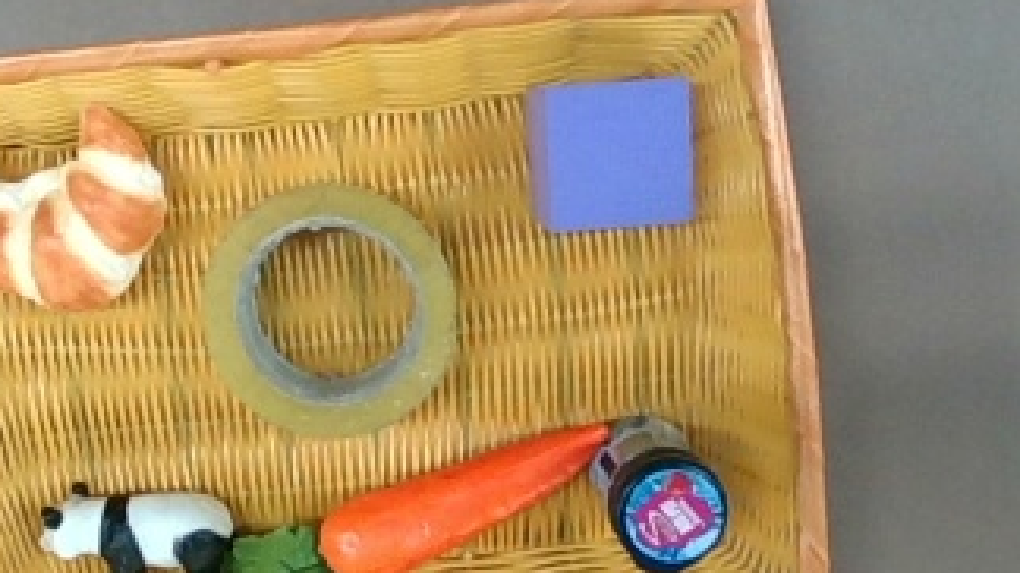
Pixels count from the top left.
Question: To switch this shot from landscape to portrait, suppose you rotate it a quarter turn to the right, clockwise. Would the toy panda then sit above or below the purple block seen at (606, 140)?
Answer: Above.

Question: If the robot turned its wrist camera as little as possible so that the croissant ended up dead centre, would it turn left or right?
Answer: Left.

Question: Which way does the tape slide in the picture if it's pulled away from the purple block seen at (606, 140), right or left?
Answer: Left.

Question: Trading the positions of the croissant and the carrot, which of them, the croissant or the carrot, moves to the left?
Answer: The carrot.

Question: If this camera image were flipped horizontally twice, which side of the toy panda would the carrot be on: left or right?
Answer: Right.

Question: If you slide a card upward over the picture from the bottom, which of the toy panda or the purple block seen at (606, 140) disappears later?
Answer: The purple block.

